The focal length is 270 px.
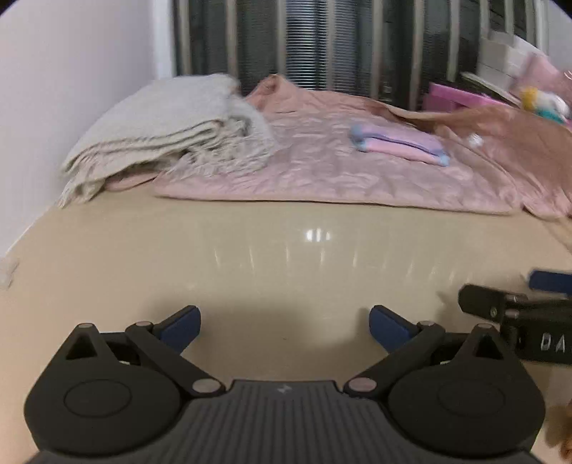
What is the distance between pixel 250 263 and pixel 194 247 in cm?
5.4

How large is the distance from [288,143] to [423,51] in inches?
23.40

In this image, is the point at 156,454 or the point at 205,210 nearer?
the point at 156,454

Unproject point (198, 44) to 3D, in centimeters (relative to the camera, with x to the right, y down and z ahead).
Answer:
(-24.9, -57.1, 58.6)

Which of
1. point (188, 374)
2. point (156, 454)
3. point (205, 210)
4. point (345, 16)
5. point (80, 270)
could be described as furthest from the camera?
point (345, 16)

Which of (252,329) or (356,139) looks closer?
(252,329)

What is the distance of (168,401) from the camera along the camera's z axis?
0.160 feet

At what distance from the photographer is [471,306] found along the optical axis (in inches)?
5.17

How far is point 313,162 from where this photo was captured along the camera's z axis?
13.23 inches

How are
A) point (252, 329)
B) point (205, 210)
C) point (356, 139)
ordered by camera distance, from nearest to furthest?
point (252, 329)
point (205, 210)
point (356, 139)

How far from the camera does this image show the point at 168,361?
0.217ft

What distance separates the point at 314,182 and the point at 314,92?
0.485 meters

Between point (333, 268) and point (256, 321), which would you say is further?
point (333, 268)

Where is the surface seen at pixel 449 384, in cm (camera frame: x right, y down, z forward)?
(4.0, 3.5, 5.0)

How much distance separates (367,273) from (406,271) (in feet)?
0.105

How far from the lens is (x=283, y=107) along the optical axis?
0.617 m

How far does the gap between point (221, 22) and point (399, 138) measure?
0.579 m

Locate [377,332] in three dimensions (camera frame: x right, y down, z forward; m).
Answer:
(0.048, 0.048, 0.130)

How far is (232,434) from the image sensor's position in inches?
1.61

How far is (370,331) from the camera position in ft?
0.457

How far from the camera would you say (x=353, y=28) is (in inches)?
21.66

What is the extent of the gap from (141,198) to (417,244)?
0.312m

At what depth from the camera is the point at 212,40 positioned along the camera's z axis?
0.571 m
